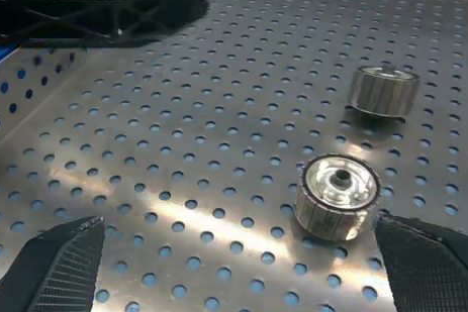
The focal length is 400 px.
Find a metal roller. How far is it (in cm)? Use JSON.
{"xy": [339, 186], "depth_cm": 18.9}
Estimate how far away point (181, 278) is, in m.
0.19
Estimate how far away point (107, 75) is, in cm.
29.8
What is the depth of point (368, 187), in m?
0.19
